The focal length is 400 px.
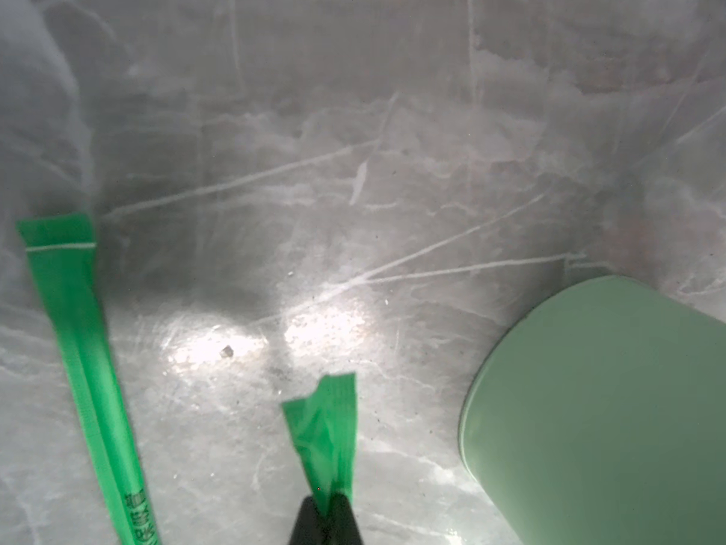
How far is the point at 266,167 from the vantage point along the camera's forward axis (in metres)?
0.099

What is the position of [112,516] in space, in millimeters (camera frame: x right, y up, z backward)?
(-79, -72, -118)

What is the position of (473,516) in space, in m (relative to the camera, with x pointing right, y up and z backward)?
(0.051, -0.107, -0.190)

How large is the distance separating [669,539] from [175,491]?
5.34 inches

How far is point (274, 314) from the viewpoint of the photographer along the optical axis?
115mm

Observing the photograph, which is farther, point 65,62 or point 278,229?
point 278,229

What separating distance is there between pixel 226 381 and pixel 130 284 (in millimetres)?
38

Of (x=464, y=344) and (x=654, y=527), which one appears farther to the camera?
(x=464, y=344)

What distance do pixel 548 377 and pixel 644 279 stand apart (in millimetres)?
66

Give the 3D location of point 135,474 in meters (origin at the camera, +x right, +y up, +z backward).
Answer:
(-0.069, -0.057, -0.116)

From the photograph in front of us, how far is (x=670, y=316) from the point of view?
13.6 centimetres

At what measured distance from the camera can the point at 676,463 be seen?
0.347 feet

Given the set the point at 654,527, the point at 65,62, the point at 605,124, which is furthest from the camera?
the point at 605,124

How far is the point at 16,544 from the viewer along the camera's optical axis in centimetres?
11.1

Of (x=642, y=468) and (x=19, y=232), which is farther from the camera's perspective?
(x=642, y=468)

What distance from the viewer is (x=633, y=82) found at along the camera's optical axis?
12.9 centimetres

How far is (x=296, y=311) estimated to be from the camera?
0.383ft

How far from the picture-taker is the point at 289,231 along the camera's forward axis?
0.351ft

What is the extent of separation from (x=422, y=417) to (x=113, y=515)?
0.353ft

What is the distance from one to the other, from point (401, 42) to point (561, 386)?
0.106m

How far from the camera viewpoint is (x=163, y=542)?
13.1cm

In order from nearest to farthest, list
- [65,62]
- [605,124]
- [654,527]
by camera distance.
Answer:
[65,62] → [654,527] → [605,124]

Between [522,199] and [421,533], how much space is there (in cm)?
14.3
